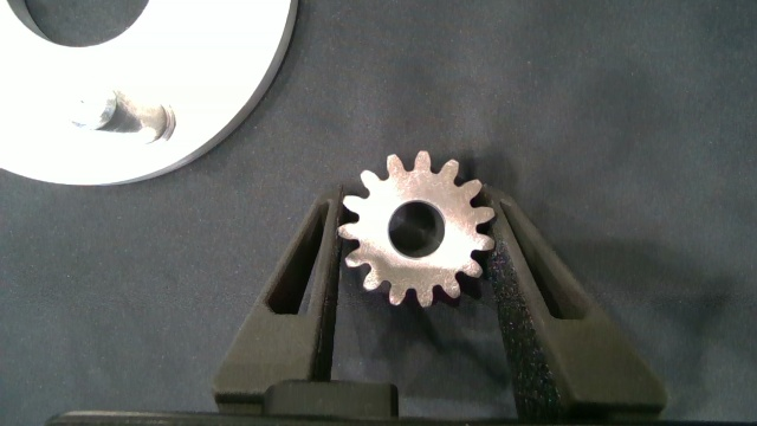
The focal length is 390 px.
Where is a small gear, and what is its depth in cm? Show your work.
Position in the image: (414, 255)
Endpoints: (338, 228), (476, 228)
Size in pixels = 476 - 338 = 138 px
Actual size: about 3.8 cm
Depth = focal length * actual size / size in pixels = 390 * 3.8 / 138 = 10.7 cm
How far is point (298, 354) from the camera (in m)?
0.07
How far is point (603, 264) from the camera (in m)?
0.13
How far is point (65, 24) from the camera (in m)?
0.13
